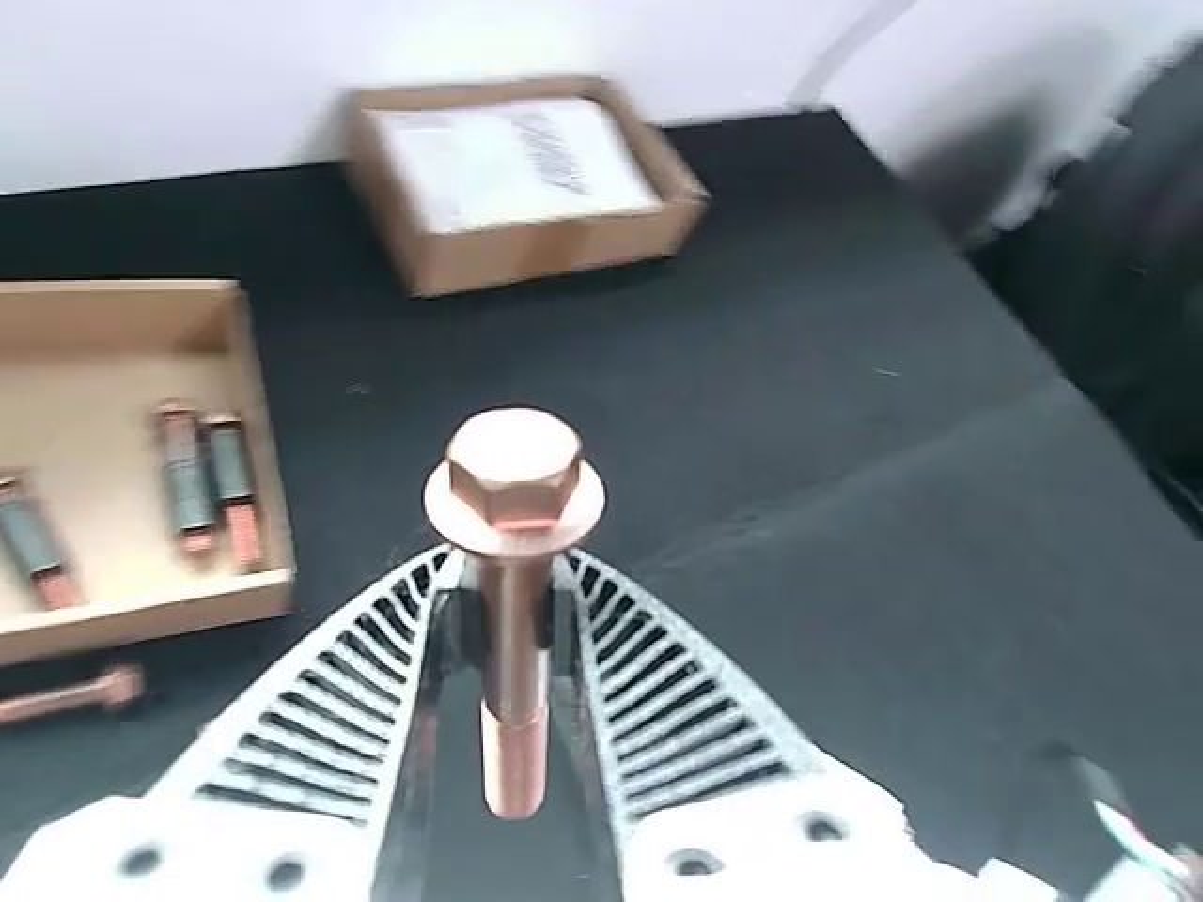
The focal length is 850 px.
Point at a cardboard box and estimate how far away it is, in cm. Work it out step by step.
Pixel: (260, 451)
Endpoints: (143, 281), (147, 640)
Span in the image = sqrt((147 - 143)^2 + (640 - 281)^2) = 359 px
Actual span ≈ 15.5 cm
Distance from the camera = focal length * actual span / span in the image = 850 * 15.5 / 359 = 36.7 cm
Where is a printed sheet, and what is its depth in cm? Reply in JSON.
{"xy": [508, 160], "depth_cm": 51.8}
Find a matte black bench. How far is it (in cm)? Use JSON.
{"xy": [844, 416], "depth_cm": 55.8}
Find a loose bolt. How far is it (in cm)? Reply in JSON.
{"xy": [68, 694], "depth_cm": 32.4}
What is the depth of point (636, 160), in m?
0.574
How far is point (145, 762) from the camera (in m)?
0.323
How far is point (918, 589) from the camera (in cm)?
50.2
